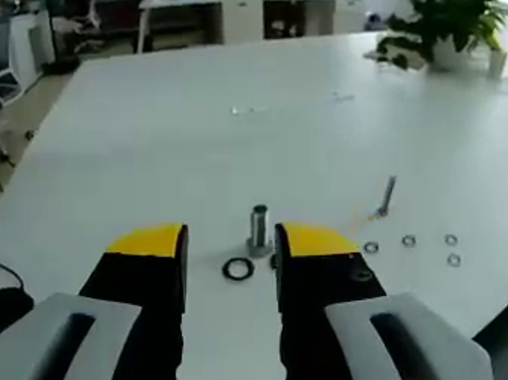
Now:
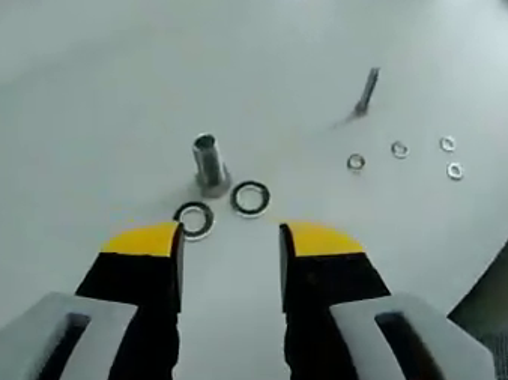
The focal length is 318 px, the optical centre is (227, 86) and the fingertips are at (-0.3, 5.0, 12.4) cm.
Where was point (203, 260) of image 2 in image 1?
[240, 300]
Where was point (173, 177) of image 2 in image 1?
[226, 240]
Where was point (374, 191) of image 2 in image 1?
[382, 267]
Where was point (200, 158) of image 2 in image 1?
[255, 221]
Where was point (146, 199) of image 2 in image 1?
[199, 252]
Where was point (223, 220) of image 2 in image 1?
[262, 273]
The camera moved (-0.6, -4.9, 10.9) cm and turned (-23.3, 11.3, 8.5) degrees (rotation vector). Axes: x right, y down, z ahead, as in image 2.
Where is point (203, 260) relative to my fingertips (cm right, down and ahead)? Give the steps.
Match in image 1: (240, 300)
Lens distortion: too large to triangulate
Depth ≈ 22.6 cm
Right of the camera ≈ -1.9 cm
Down from the camera ≈ 13.8 cm
Offset = (right, down, depth) - fingertips = (-1.9, 13.8, 22.6) - (-0.3, 5.0, 12.4) = (-1.6, 8.8, 10.2) cm
Would the fingertips close on that exact spot? no
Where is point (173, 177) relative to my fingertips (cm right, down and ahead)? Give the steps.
Match in image 1: (226, 240)
Lens distortion: too large to triangulate
Depth ≈ 28.2 cm
Right of the camera ≈ -4.9 cm
Down from the camera ≈ 8.4 cm
Offset = (right, down, depth) - fingertips = (-4.9, 8.4, 28.2) - (-0.3, 5.0, 12.4) = (-4.6, 3.4, 15.8) cm
Would the fingertips close on that exact spot? no
